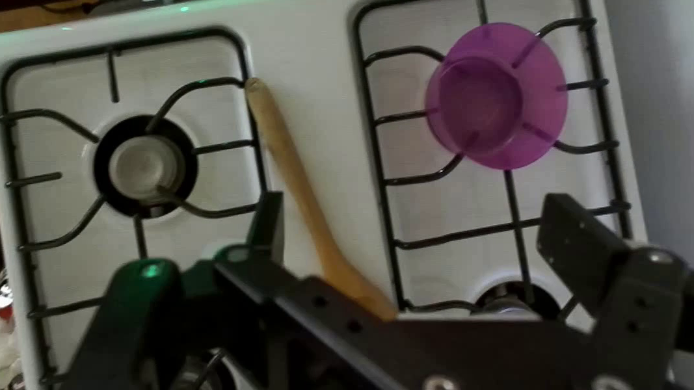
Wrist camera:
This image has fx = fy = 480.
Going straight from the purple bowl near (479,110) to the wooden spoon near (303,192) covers 18 cm.
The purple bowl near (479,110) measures 12 cm across.
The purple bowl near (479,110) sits 44 cm from the camera.
